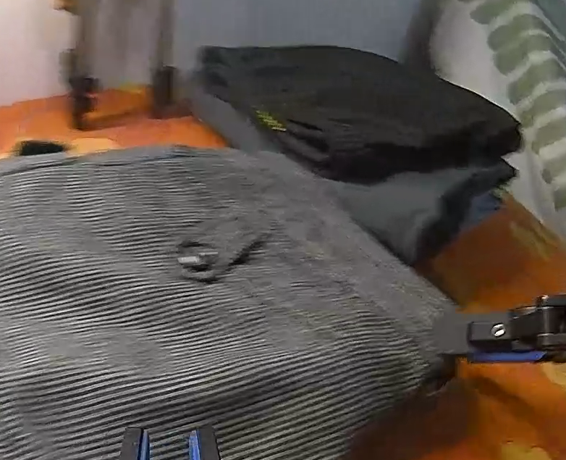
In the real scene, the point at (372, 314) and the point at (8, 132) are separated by 33 cm, point to point.
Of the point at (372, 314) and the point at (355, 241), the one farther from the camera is the point at (355, 241).
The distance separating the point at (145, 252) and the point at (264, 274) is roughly 6 cm.
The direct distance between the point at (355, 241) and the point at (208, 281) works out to 9 cm.
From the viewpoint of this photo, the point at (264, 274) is 23 cm away.
